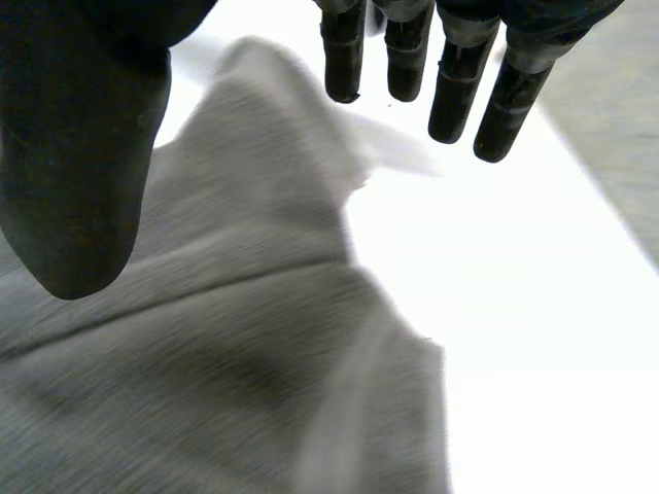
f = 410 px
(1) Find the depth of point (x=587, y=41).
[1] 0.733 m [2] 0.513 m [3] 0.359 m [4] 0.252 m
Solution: [1]
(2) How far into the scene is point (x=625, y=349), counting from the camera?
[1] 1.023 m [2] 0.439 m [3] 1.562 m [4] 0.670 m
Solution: [2]
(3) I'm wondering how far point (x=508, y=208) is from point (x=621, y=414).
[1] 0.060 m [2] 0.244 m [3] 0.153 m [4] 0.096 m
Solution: [2]
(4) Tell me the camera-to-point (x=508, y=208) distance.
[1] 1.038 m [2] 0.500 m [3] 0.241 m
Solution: [2]
